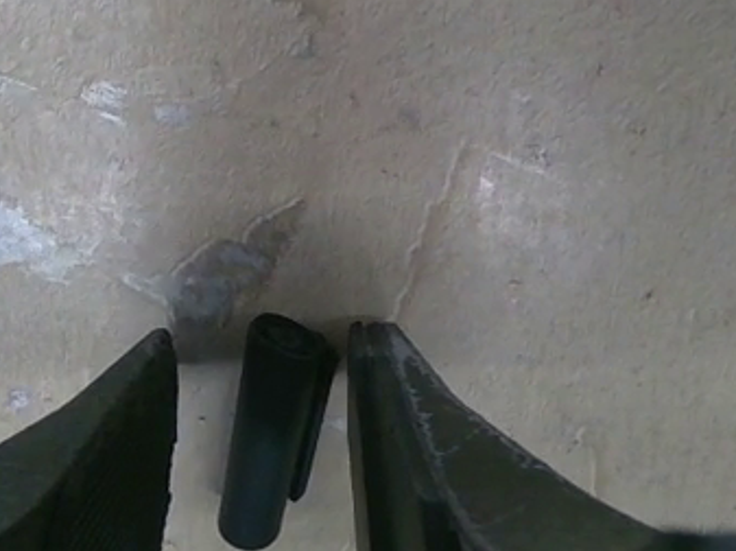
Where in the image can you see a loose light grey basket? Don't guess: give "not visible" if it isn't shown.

not visible

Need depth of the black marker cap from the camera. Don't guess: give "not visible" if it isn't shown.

6 inches.

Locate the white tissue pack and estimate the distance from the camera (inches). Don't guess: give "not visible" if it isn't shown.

not visible

